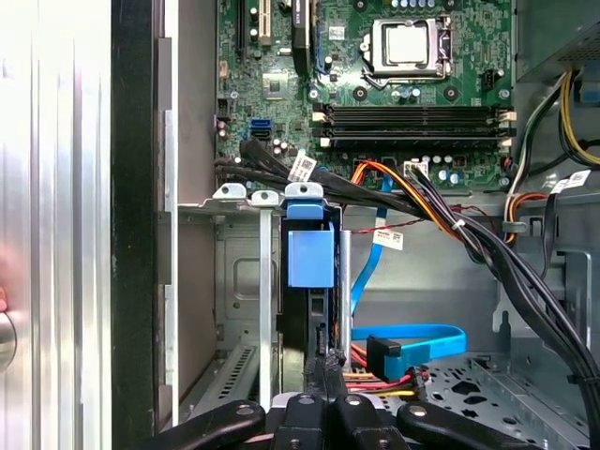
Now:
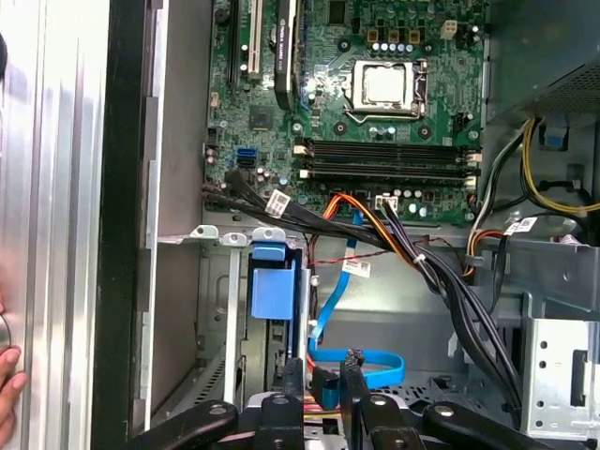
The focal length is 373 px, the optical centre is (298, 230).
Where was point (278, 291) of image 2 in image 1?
[317, 255]
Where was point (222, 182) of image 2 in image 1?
[236, 156]
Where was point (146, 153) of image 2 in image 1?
[161, 101]
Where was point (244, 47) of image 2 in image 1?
[253, 10]
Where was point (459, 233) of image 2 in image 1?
[493, 201]
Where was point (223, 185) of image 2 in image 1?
[237, 159]
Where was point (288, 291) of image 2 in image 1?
[327, 254]
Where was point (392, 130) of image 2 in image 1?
[416, 93]
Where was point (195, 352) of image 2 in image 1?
[214, 342]
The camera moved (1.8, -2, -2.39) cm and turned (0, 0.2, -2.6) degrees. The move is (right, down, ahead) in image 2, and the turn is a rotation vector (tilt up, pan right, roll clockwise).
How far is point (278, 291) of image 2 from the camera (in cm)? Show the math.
Match in image 1: (317, 255)
Lens distortion: small
Without the rotation = (317, 255) rotated by (0, -0.2, 2.6) degrees = (315, 256)
Shift in x = 315 - 278 = 37 px
Pixels from centre = 315 - 298 = 17 px
Depth = (focal length * move right - pixels from centre * move ahead) / shift = (373 * 1.8 - 17 * (-2.39)) / 37 = (671.4 - (-40.63)) / 37 = 712.03 / 37 = 19.2 cm
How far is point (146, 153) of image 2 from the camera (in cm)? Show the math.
Match in image 1: (161, 101)
Lens distortion: small
Without the rotation = (161, 101) rotated by (0, -0.2, 2.6) degrees = (166, 95)
Shift in y = 95 - 153 = -58 px
Pixels from centre = 95 - 230 = -135 px
Depth = (focal length * move down - pixels from centre * move ahead) / shift = (373 * (-2) - (-135) * (-2.39)) / (-58) = (-746 - 322.65) / (-58) = -1068.65 / (-58) = 18.4 cm
